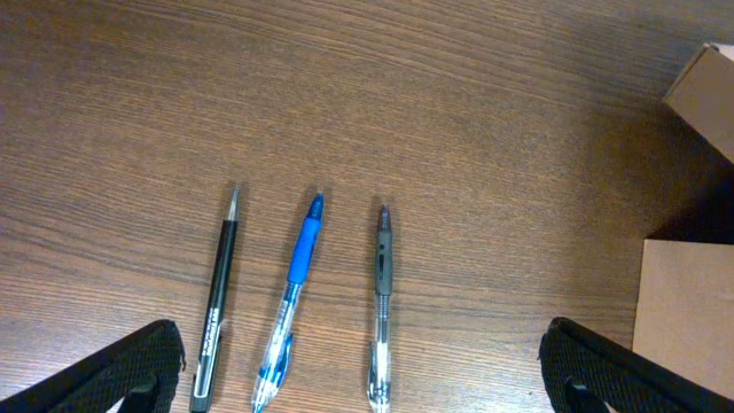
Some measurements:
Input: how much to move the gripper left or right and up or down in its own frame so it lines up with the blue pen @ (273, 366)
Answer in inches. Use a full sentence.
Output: In the gripper frame, pointing the fingers straight at the blue pen @ (273, 366) calls for a shift of 2.3 inches to the left and 4.5 inches down.
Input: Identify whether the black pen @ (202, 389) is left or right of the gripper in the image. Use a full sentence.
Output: To line up with the black pen @ (202, 389), the gripper must shift left.
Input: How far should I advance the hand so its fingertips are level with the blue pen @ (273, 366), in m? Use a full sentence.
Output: In the gripper's forward direction, the gap from the tips to the blue pen @ (273, 366) measures 0.090 metres.
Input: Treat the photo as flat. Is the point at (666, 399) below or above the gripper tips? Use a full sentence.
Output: The point at (666, 399) appears below the gripper tips in the photo.
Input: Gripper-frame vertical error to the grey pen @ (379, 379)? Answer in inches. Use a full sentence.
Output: In the gripper frame, the vertical correction needed to align with the grey pen @ (379, 379) is 5.0 inches down.
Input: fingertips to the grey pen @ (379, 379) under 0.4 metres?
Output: Yep.
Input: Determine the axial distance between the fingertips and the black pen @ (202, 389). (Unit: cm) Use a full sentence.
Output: In the pointing direction, the distance still to close between the jaws and the black pen @ (202, 389) is 7.9 centimetres.
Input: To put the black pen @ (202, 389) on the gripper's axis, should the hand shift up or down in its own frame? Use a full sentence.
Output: To aim directly at the black pen @ (202, 389), the end effector must shift, in its own frame, down.
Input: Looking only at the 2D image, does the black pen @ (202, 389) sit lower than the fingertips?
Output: Yep.
